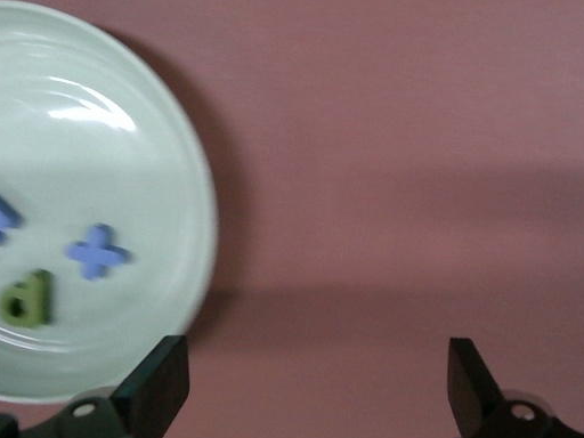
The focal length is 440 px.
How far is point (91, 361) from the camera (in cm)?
23.7
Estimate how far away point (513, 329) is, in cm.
24.6
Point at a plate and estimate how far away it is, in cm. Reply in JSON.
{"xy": [87, 142], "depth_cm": 22.9}
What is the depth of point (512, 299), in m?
0.244
